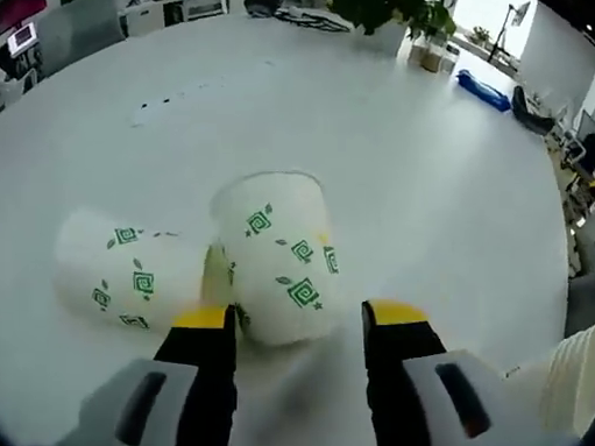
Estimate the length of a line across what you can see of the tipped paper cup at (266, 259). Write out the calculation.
Physical size ~ 4.4 cm
Endpoints: (230, 267), (332, 246)
Size in the image = sqrt((332 - 230)**2 + (267 - 246)**2) = 104 px
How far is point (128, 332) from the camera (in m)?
0.115
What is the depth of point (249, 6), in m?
0.703
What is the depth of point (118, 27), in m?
0.760
